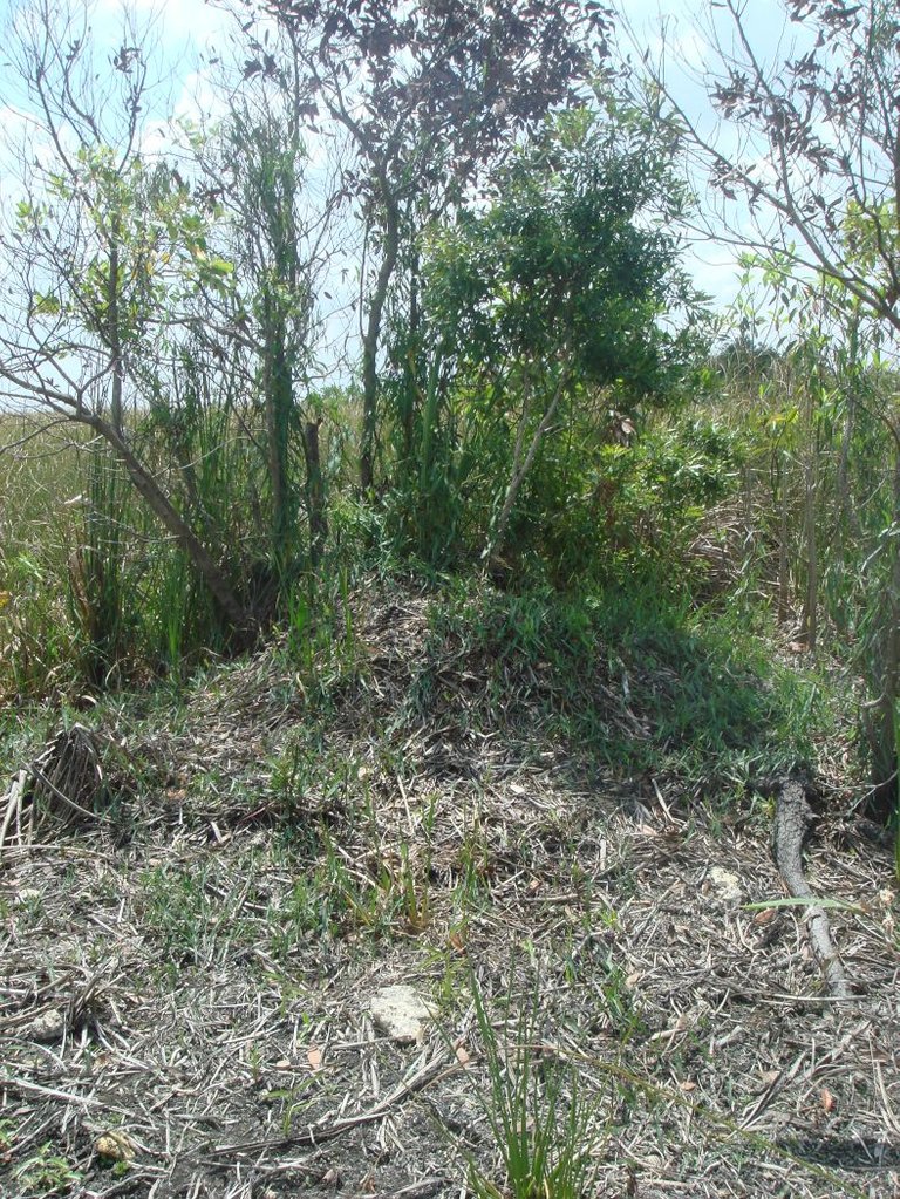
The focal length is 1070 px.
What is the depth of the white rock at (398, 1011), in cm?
286.3
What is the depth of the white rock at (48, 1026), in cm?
282.8
